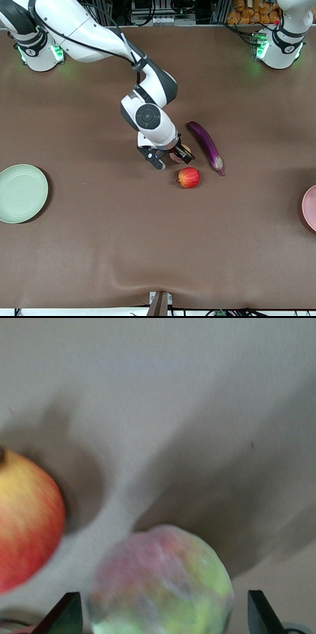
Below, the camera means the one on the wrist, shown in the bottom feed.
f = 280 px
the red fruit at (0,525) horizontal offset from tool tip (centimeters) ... 7.0 to the left
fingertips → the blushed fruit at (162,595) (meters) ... 0.038
